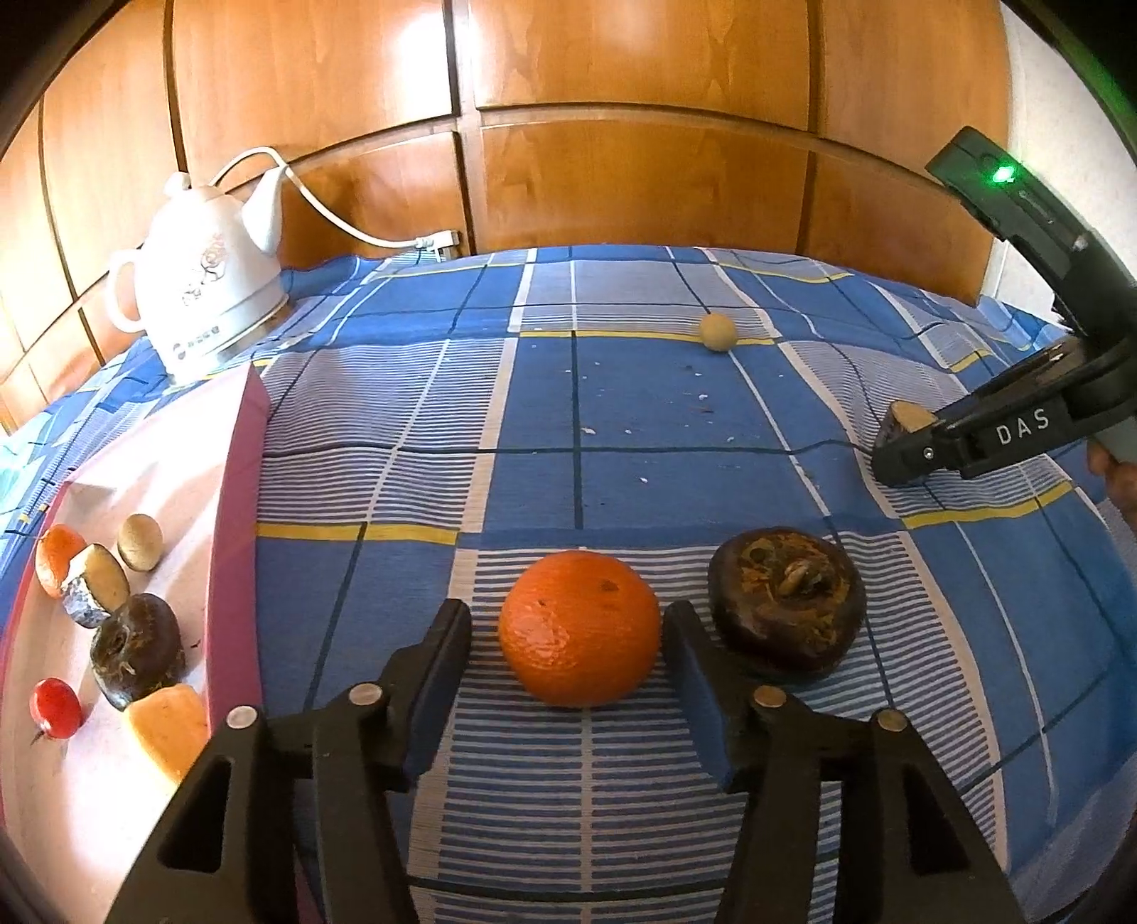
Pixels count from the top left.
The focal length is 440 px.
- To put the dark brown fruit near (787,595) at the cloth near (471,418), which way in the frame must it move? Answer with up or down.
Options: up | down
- up
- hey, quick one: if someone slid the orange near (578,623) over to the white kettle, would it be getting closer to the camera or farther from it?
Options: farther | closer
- farther
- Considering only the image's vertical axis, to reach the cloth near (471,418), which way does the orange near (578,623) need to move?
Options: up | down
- up
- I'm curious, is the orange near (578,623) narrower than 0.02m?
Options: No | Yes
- No
